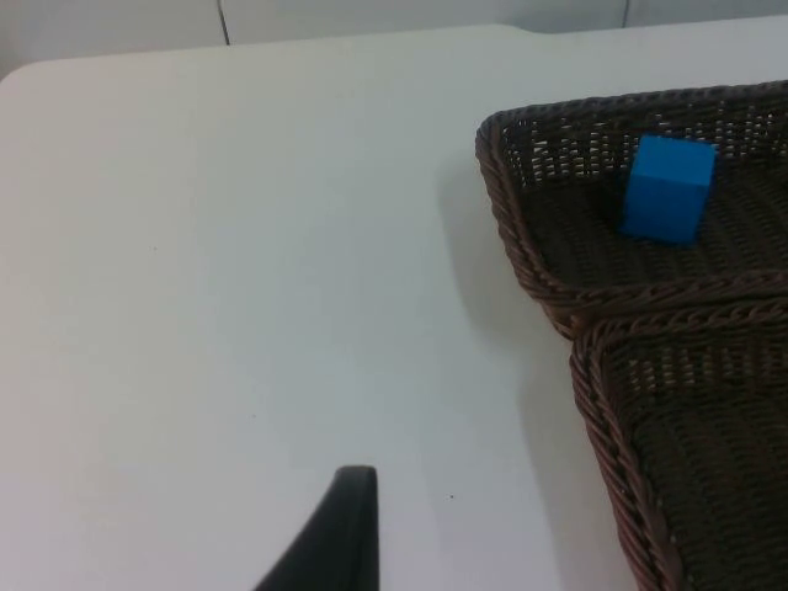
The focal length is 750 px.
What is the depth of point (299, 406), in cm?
46.6
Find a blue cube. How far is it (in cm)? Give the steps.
Pixel: (666, 188)
Endpoints: (659, 240), (677, 139)
Size in the image = sqrt((677 - 659)^2 + (240 - 139)^2) = 103 px
True size ≈ 6.8 cm
Distance from the camera = focal length * true size / size in the image = 750 * 6.8 / 103 = 49.5 cm
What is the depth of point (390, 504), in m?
0.423
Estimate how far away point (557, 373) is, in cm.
47.7
